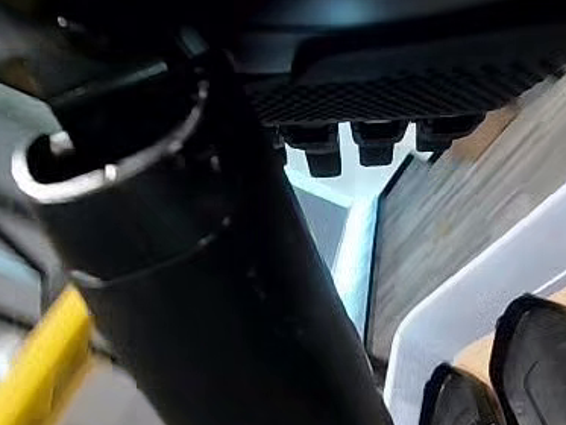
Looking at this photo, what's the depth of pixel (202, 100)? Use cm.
5.2 centimeters
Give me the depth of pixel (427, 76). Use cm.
6.2 centimeters
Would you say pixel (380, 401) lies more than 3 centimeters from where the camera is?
yes
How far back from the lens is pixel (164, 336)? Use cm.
5.4 centimeters
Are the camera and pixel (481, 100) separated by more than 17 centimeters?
no
